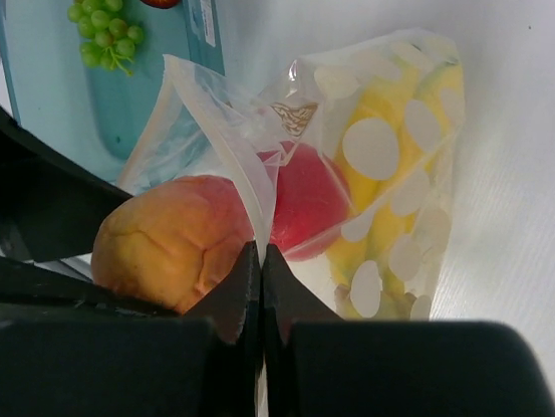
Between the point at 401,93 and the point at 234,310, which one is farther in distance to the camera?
the point at 401,93

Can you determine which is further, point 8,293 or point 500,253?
point 500,253

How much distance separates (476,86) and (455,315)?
18.9 cm

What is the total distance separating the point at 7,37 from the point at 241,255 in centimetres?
44.4

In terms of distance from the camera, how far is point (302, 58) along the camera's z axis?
35.1cm

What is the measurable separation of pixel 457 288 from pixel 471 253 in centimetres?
3.3

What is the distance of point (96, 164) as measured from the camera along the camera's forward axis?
0.475m

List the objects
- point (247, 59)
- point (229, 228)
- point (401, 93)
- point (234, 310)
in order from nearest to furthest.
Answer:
point (234, 310) → point (229, 228) → point (401, 93) → point (247, 59)

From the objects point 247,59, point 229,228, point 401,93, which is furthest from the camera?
point 247,59

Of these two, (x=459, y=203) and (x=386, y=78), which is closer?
(x=386, y=78)

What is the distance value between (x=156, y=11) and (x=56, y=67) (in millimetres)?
143

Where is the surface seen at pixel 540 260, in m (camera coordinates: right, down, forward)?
(0.204, 0.040, 0.309)

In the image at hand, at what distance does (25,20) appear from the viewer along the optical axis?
0.424 meters

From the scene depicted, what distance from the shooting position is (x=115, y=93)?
458mm

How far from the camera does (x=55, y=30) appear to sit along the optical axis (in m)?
0.452

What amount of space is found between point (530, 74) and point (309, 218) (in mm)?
205

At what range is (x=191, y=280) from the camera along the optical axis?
0.458 feet

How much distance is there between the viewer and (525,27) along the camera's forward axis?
0.291 metres

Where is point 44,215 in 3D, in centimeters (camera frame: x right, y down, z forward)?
(-10.2, 0.3, 16.8)

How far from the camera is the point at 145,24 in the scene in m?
0.425

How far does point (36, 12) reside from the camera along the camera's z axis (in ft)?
1.429

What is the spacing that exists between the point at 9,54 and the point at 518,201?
0.513m

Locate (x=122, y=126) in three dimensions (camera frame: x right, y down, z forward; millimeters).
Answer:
(-185, -98, 460)
